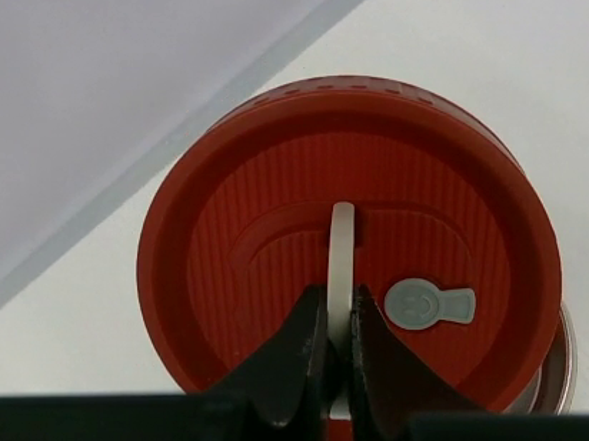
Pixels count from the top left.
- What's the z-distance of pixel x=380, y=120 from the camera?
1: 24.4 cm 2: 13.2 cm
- 2: 13.2 cm
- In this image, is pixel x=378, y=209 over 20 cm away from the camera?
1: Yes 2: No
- 2: No
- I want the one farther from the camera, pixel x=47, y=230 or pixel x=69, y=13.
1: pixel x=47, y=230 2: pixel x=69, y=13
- 1: pixel x=47, y=230
